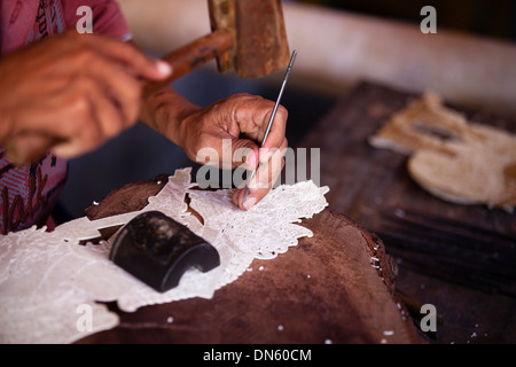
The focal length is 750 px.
From the viewpoint of this photo, the black stone weight located at column 161, row 250 is 54.3 cm away.
From the viewpoint of this photo, the pointed metal tool located at column 273, row 115 is 61.0 cm away.
From the viewpoint of this photo, the surface at column 495, row 233 is 85.4 cm away.
From the viewpoint of this photo, the surface at column 268, row 131 is 61.6 cm away.
From the viewpoint of this photo, the surface at column 1, row 257 is 56.1 cm away.
From the viewpoint of this photo, the surface at column 442, row 227 is 85.9 cm away.
